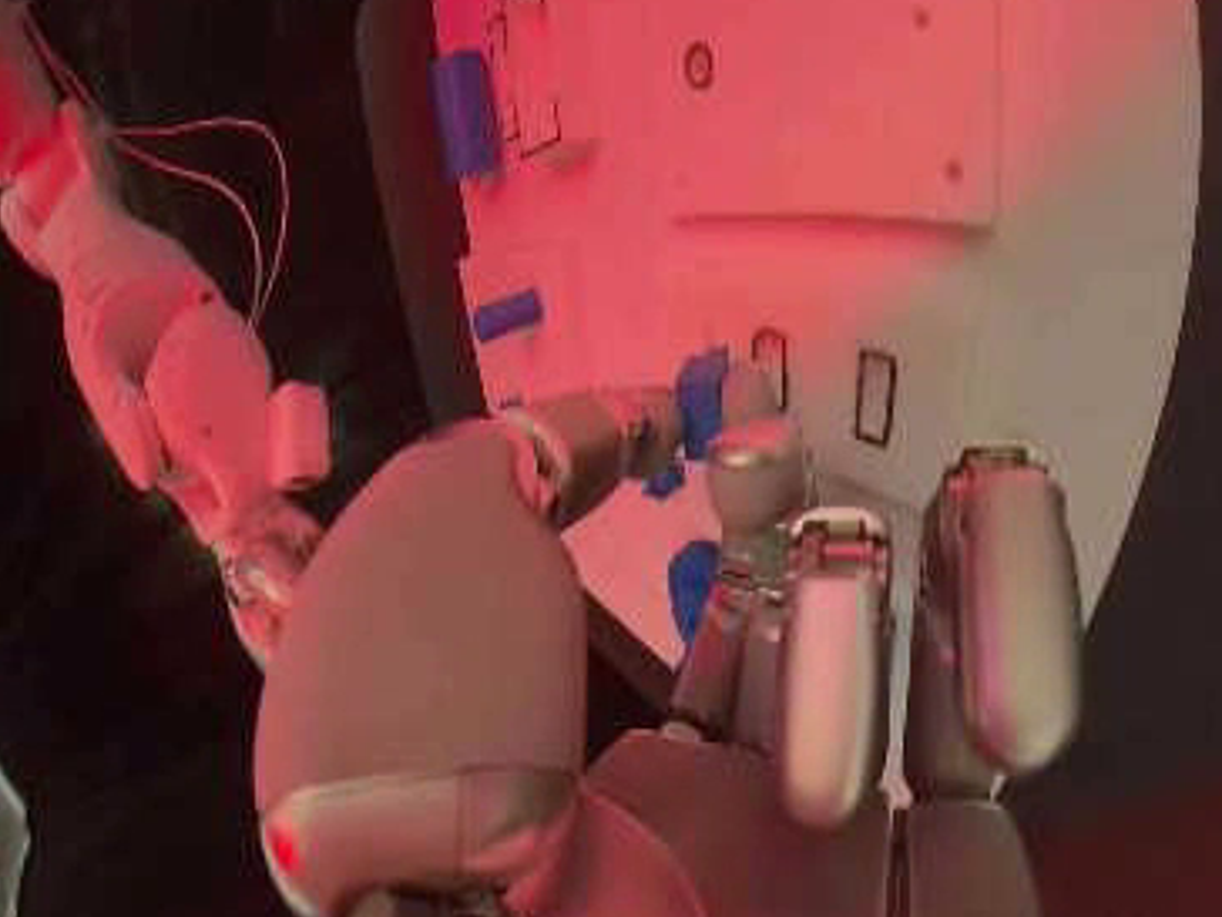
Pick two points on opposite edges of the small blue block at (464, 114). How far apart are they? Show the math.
Real span ≈ 5.8 cm
Endpoints: (455, 51), (474, 174)
Apparent span = √((474 - 455)² + (174 - 51)²) = 124 px
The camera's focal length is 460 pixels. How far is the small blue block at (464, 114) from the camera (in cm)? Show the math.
Depth = focal length · real span / apparent span = 460 · 5.8 / 124 = 21.5 cm
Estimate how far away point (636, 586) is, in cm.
28.1
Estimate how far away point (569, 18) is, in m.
0.145
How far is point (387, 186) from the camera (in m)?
0.407
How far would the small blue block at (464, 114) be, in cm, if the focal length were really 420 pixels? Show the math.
Depth = focal length · real span / apparent span = 420 · 5.8 / 124 = 19.6 cm
